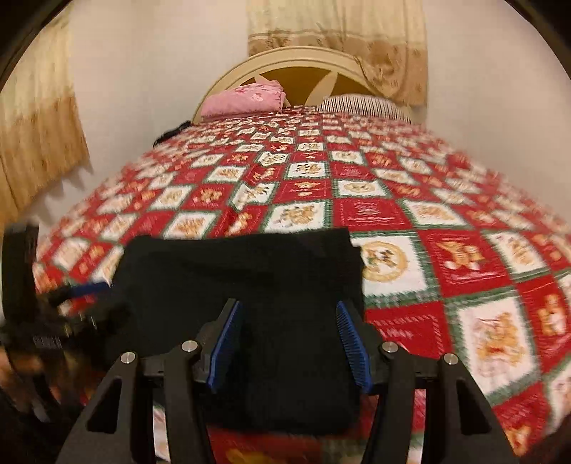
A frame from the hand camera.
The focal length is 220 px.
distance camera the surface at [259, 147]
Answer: 60 centimeters
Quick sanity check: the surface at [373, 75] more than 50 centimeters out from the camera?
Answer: yes
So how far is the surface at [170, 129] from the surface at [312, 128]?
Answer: 176 centimeters
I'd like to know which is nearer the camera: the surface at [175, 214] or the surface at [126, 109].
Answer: the surface at [175, 214]
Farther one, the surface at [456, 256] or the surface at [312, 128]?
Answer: the surface at [312, 128]
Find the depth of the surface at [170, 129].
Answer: 176 centimeters
